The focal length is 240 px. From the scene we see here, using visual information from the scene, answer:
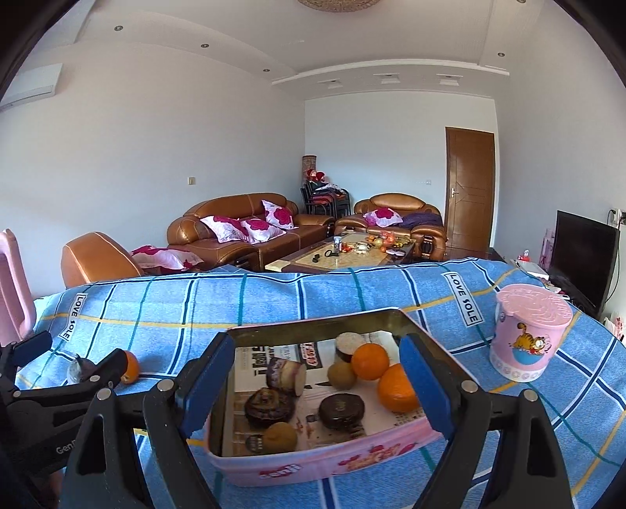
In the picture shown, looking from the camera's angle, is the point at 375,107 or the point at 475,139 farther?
the point at 375,107

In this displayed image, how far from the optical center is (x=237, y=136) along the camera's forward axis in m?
2.766

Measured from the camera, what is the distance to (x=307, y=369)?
0.235 m

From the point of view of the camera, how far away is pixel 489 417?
51mm

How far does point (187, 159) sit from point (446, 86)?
3.967 meters

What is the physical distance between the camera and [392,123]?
344.8 centimetres

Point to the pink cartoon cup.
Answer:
(532,333)

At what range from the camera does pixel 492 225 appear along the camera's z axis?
3.265 meters

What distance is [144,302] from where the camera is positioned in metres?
0.279

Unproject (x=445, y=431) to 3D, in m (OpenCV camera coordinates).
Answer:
(0.045, 0.056, 0.060)

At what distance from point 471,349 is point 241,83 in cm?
377.6

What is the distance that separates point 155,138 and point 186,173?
0.569 metres

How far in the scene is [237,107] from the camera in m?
2.628

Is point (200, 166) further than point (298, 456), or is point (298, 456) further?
point (200, 166)

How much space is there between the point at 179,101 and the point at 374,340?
2981 millimetres

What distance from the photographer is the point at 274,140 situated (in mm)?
3426

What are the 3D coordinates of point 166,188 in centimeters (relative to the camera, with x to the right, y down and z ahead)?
(-155.8, -84.0, 205.3)

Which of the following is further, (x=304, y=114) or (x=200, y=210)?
(x=304, y=114)

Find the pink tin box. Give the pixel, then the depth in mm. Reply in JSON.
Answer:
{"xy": [329, 462], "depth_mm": 113}
